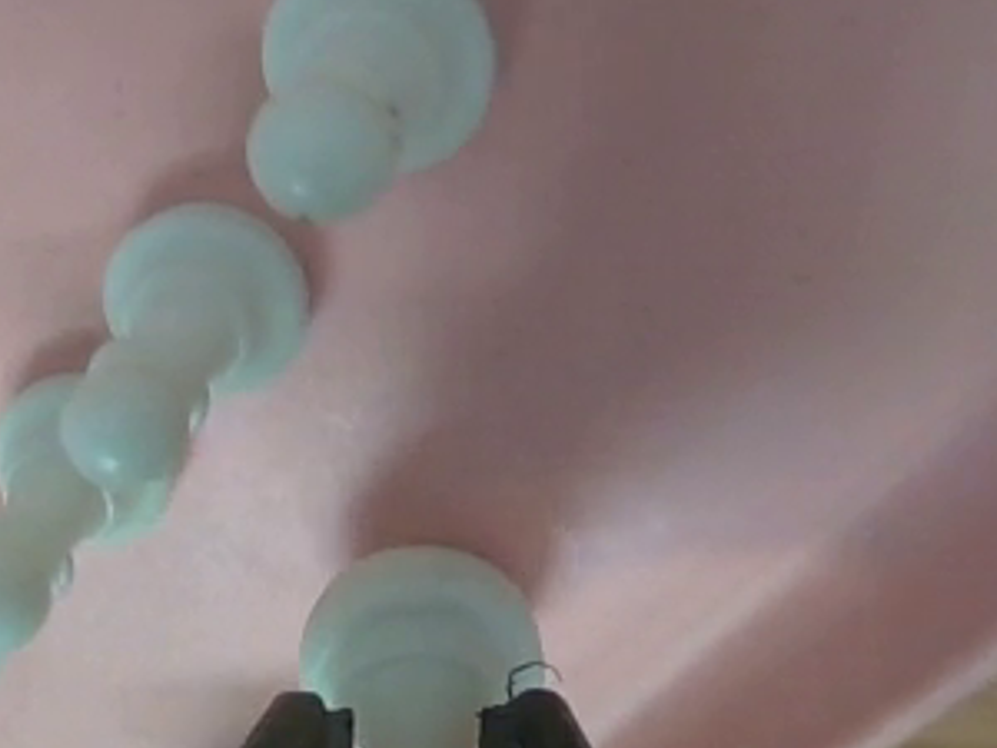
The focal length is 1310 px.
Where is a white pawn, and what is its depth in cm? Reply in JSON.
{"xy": [380, 41], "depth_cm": 8.2}
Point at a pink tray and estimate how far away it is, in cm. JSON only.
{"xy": [962, 174], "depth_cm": 8.9}
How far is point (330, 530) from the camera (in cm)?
11.2
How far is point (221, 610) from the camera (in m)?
0.12
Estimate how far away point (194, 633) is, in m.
0.12
